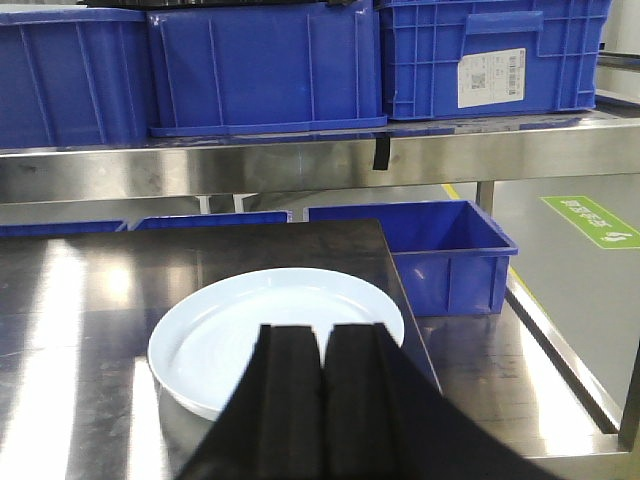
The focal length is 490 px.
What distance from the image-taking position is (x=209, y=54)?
0.725 metres

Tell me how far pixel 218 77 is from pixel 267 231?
0.904ft

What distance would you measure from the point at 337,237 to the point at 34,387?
32.9 cm

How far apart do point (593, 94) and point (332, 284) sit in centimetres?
56.7

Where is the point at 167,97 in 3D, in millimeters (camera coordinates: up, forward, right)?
(185, 740, -225)

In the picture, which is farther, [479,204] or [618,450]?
[479,204]

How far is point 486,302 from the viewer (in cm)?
119.8

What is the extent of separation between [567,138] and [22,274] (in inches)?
24.29

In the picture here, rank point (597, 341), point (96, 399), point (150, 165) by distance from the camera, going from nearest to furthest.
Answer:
point (96, 399), point (150, 165), point (597, 341)

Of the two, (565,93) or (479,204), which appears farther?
(479,204)

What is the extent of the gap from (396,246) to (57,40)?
3.408 ft

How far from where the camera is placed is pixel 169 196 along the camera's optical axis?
602mm

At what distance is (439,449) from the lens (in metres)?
0.072

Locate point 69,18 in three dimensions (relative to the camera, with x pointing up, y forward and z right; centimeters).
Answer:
(24.0, 59.1, -29.5)

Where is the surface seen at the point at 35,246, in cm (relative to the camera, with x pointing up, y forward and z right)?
(-2.9, 59.3, -33.6)

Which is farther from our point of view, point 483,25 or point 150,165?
point 483,25

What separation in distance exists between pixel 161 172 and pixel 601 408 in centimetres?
81.8

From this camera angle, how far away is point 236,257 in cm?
53.7

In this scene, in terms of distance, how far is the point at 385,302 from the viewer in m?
0.399

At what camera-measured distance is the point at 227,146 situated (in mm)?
581

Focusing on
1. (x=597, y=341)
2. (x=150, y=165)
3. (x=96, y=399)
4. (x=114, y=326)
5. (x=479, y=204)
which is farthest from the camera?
(x=597, y=341)

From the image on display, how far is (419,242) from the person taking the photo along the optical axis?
145.6cm

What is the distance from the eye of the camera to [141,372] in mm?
361
